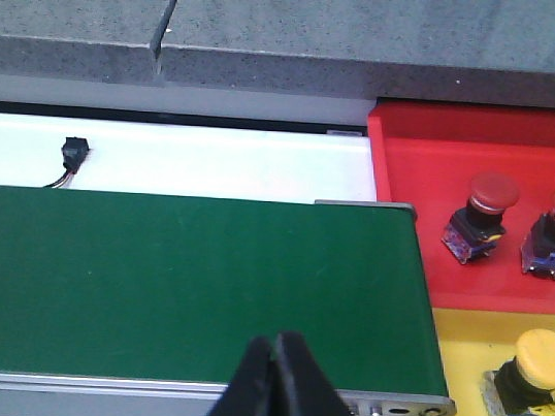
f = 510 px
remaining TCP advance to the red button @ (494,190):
28.4 centimeters.
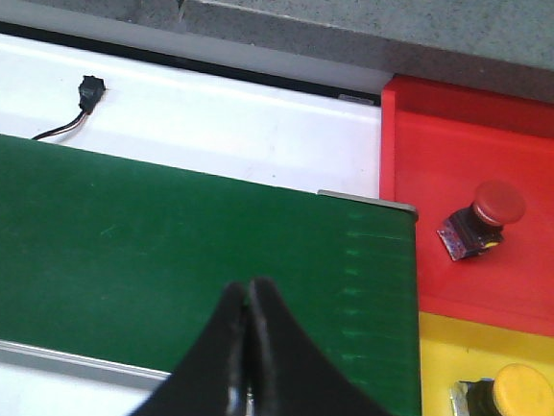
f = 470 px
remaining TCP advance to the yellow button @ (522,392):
13.3 centimeters.
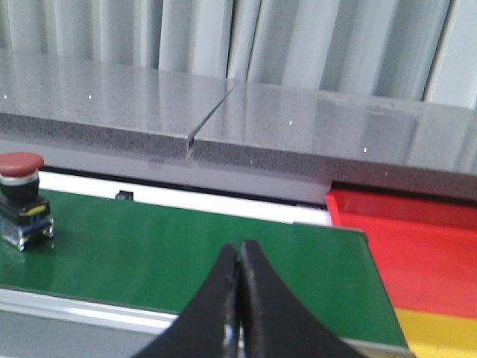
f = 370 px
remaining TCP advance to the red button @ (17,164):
16.7 centimeters.
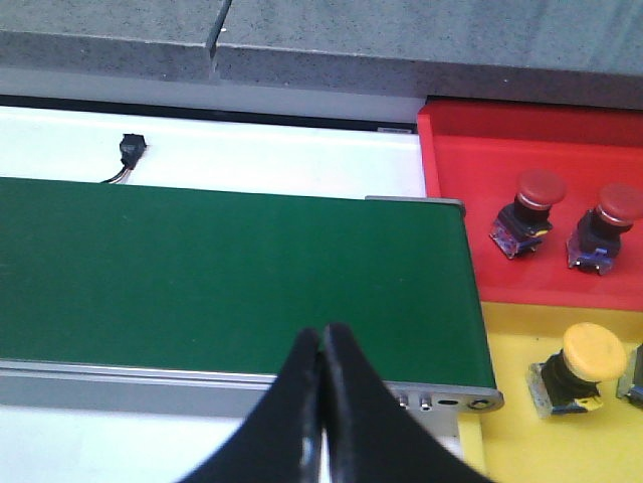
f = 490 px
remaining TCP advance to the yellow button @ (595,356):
15.7 centimeters.
